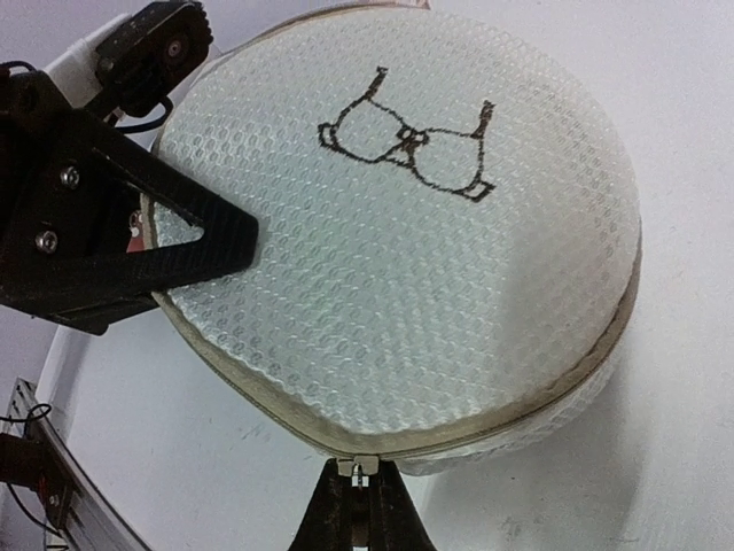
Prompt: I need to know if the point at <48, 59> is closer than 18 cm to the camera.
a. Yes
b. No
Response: b.

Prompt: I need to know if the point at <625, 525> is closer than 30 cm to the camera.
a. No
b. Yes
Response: b.

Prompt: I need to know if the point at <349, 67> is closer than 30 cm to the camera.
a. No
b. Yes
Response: b.

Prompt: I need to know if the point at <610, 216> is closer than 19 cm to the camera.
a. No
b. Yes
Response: b.

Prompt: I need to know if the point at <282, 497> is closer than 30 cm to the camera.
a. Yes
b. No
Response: a.

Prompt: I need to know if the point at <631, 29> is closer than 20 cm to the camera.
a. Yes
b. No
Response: b.

